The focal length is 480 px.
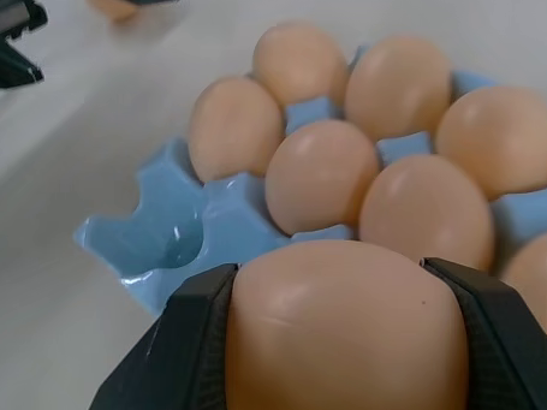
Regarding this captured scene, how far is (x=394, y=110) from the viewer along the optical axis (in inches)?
6.82

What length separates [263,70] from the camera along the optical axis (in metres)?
0.200

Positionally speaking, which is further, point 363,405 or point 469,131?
point 469,131

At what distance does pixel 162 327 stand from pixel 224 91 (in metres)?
0.130

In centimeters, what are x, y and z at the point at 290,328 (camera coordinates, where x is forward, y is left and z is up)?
(7.4, -0.3, -2.0)

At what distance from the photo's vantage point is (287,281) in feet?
0.262

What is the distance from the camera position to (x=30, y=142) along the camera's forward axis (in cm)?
29.6

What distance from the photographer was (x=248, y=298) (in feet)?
0.264

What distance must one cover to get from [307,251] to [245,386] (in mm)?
26

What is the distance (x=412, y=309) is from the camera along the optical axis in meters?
0.073

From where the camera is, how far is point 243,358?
76mm

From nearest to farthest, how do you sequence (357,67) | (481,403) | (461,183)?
(481,403) < (461,183) < (357,67)

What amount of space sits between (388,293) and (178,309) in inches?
1.35

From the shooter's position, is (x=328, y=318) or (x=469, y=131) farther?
(x=469, y=131)

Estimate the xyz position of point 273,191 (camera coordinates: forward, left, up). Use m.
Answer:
(0.163, 0.000, 0.004)

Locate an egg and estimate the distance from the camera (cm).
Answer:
[344,352], 7.0 cm

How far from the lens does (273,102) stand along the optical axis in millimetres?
194

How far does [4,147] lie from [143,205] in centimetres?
16.5
